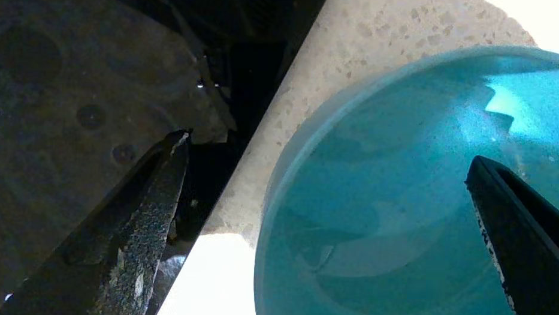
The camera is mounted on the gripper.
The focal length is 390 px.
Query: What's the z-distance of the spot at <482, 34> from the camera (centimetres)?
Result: Estimated at 13.6 cm.
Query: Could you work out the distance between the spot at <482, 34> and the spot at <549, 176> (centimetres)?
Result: It comes to 5.5 cm.
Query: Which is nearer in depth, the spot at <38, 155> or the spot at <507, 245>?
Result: The spot at <507, 245> is nearer the lens.
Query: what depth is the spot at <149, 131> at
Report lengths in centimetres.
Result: It's roughly 12.8 cm from the lens.
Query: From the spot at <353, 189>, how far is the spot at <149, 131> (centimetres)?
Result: That's roughly 7.3 cm.
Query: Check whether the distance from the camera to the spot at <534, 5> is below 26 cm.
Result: Yes
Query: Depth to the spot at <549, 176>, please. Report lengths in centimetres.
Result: Maybe 13.4 cm.
